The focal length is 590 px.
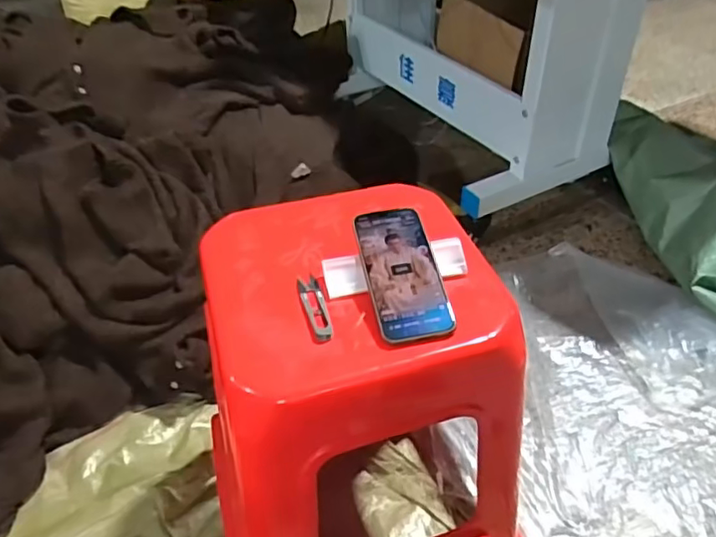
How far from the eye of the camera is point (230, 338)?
1.924 feet

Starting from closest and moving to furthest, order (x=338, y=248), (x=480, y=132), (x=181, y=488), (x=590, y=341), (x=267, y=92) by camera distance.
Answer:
(x=338, y=248) → (x=181, y=488) → (x=590, y=341) → (x=267, y=92) → (x=480, y=132)

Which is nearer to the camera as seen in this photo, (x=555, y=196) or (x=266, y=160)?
(x=266, y=160)

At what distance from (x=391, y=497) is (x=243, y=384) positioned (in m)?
0.51

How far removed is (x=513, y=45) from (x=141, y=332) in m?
1.21

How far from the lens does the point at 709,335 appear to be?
1.13 m

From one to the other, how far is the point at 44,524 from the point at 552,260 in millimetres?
1140

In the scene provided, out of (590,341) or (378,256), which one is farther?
(590,341)

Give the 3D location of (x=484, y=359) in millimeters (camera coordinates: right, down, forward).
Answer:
(132, 94, 601)

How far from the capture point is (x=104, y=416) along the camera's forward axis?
43.37 inches

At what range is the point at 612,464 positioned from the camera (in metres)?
1.01

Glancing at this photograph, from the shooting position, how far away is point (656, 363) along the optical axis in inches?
45.48

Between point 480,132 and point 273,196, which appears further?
point 480,132

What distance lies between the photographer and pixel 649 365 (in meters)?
1.16

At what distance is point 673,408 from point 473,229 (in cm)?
62.2

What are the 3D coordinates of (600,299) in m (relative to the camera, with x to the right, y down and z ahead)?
(0.551, 0.071, 1.303)

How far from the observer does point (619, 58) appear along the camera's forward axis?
4.544 feet

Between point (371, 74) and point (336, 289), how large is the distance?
1406mm

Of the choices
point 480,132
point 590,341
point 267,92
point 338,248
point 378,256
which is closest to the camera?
point 378,256

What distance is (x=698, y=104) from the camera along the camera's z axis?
216.8cm

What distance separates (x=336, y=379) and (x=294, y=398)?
1.66 inches

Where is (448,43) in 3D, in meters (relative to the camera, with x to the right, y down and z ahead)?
(0.278, -0.684, 1.786)

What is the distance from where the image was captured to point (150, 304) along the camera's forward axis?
3.584 ft
